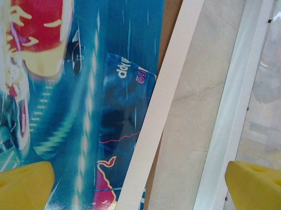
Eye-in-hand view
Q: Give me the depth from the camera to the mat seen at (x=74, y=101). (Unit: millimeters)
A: 144
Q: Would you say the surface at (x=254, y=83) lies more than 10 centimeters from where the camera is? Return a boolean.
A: True
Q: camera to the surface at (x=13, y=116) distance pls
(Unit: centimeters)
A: 12.7
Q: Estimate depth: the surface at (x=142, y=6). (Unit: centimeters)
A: 16.4
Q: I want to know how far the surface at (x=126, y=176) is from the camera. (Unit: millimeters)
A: 169
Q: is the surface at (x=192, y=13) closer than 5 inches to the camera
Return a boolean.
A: False
